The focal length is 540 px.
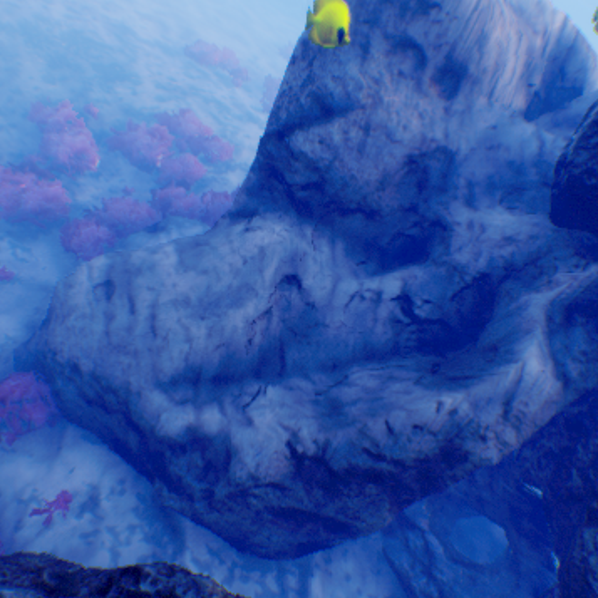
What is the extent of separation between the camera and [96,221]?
11603mm

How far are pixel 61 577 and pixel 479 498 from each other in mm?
6378

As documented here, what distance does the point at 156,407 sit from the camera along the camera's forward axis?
23.1 ft

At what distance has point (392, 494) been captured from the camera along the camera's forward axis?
651 centimetres

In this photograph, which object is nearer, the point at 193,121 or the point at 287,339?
the point at 287,339

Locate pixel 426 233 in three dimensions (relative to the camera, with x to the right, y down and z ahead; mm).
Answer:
(1867, -971, 7950)

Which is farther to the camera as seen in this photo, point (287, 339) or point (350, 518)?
point (287, 339)

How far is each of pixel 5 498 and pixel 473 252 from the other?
23.8 ft

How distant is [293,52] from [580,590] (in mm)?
7151

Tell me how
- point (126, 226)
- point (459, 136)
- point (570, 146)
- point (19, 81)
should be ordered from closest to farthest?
point (570, 146) < point (459, 136) < point (126, 226) < point (19, 81)

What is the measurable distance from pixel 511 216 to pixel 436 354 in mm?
2101

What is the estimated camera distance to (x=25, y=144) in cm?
1364

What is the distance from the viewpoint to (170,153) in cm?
1478

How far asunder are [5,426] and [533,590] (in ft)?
26.5

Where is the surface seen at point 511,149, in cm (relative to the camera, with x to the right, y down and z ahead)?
(305, -215, 777)

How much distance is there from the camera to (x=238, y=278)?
7487 millimetres

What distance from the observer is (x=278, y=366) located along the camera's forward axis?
7629 mm

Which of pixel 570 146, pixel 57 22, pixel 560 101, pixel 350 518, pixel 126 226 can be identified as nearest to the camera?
pixel 570 146

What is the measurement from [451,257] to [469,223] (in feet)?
1.73

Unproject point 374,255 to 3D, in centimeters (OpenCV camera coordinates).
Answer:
(114, -67, 823)

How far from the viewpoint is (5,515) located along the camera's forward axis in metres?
7.14

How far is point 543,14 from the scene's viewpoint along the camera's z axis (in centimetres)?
801

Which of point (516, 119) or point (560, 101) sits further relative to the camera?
point (560, 101)
